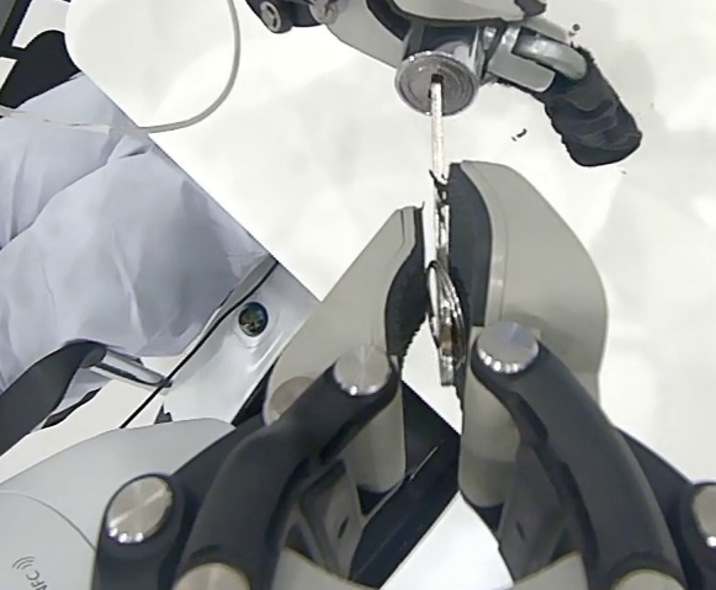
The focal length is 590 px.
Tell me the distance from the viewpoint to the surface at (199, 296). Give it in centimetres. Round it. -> 73 cm
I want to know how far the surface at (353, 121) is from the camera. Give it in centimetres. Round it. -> 48 cm
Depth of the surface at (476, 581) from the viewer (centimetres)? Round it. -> 80 cm
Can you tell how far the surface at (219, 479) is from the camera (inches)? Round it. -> 3 in
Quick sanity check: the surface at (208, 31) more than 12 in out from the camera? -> yes
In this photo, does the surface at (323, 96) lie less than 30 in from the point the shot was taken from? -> yes
